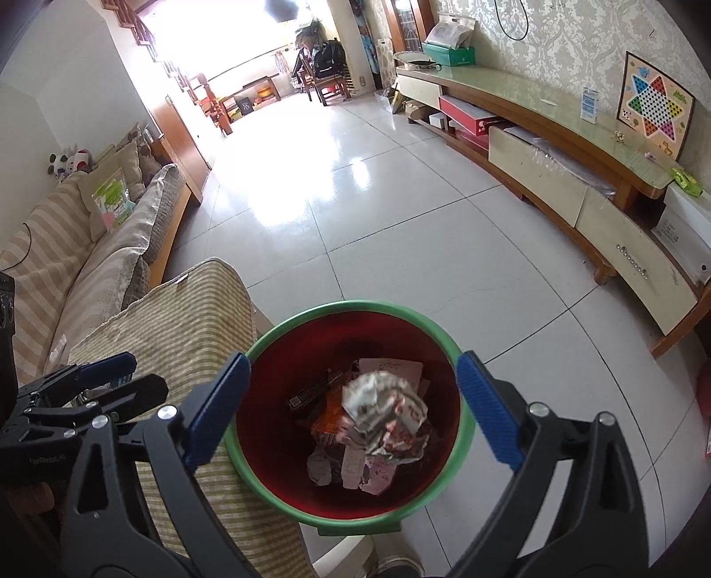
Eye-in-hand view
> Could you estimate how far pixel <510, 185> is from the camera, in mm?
The depth is 925 mm.
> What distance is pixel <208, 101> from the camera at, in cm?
Its depth is about 250.7 cm.
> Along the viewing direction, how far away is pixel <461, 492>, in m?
About 0.429 m.
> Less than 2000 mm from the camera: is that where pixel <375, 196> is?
Yes.
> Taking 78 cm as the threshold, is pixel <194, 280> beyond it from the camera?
No.
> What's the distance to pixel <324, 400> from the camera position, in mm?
Somewhere near 334 mm.
